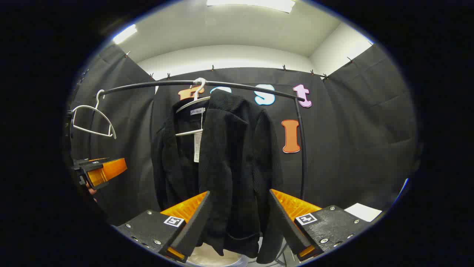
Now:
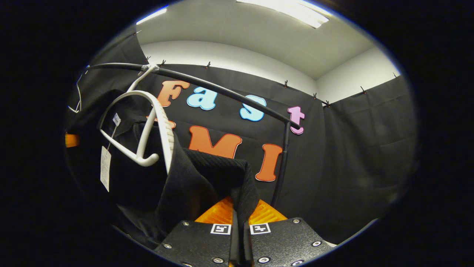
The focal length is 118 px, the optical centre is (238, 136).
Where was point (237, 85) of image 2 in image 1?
[244, 79]
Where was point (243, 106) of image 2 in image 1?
[256, 95]
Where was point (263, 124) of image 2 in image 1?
[277, 105]
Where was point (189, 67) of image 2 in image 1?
[196, 74]
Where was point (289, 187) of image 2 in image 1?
[313, 153]
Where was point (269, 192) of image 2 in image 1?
[298, 162]
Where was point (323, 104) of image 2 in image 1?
[322, 77]
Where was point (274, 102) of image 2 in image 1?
[279, 85]
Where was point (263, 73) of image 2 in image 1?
[261, 63]
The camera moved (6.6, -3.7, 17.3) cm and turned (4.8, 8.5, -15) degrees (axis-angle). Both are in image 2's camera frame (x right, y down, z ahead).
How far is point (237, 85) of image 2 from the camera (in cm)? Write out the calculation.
Match in image 1: (244, 79)
Lens distortion: too large to triangulate
Depth ≈ 88.1 cm
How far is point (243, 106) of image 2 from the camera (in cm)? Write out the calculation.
Match in image 1: (256, 95)
Lens distortion: too large to triangulate
Depth ≈ 88.5 cm
